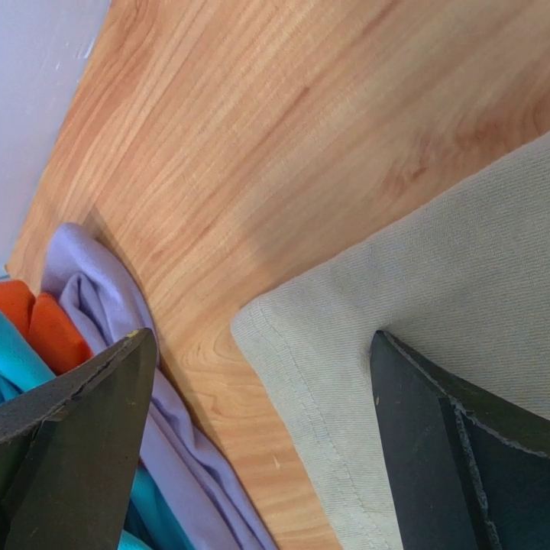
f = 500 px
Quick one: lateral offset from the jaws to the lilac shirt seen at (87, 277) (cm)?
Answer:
Left: 9.0 centimeters
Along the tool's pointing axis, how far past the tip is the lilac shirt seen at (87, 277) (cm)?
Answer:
7.9 centimeters
